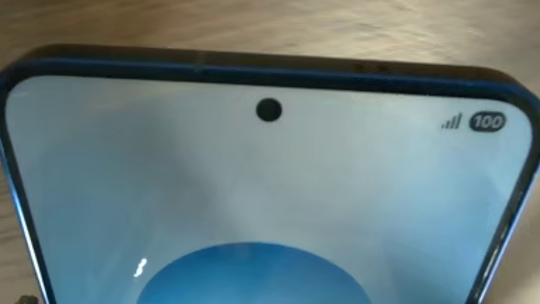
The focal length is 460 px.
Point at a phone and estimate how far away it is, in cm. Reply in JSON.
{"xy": [269, 199], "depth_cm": 7.0}
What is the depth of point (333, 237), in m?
0.073
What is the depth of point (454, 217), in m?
0.071
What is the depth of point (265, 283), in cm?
7.8
